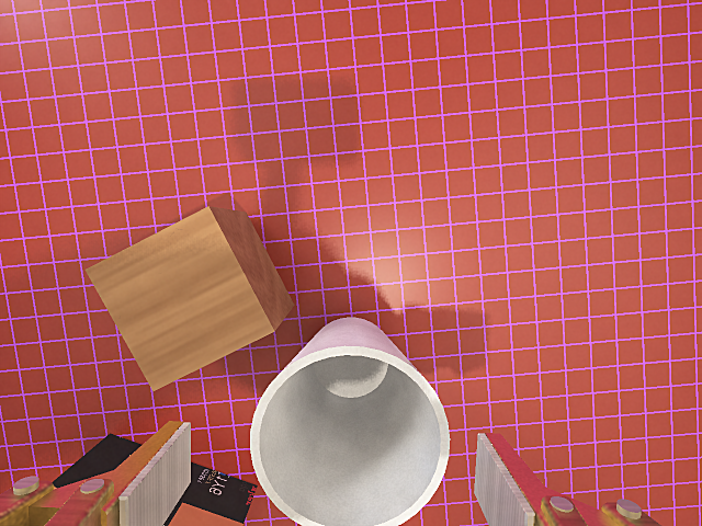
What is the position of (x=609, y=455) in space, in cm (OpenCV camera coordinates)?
(14.2, 10.6, 22.1)

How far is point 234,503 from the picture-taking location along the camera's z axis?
20.4 cm

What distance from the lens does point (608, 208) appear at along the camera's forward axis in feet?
0.69

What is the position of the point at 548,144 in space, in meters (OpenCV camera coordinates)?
(0.102, -0.061, 0.207)

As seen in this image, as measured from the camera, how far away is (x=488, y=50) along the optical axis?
20.3 centimetres

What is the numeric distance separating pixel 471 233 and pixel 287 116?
0.370 ft

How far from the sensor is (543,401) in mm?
219

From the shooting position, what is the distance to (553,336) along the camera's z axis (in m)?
0.21

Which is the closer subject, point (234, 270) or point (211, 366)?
point (234, 270)

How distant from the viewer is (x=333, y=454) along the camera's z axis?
169 millimetres

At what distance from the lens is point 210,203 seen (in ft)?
0.69

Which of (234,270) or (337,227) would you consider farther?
(337,227)

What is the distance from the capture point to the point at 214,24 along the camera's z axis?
202 mm

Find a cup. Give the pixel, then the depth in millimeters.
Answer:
(350, 432), 185 millimeters

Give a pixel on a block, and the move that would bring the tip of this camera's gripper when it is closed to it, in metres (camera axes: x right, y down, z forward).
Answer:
[192,293], offset (-0.057, -0.050, 0.030)

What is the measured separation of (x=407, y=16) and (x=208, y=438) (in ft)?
0.81

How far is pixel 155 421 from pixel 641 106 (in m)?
0.30

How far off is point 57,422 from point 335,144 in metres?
0.21
